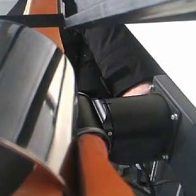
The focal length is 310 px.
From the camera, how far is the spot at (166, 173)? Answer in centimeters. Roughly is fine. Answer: Close to 52 centimeters.
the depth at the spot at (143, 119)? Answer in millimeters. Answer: Close to 430 millimeters.
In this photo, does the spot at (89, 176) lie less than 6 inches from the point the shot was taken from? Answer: yes
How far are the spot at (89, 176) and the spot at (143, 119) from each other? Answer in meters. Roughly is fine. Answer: Around 0.35 meters, point to point.
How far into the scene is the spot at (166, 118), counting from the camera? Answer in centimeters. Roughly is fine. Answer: Approximately 43 centimeters.
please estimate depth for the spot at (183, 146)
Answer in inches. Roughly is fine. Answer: About 17 inches from the camera.
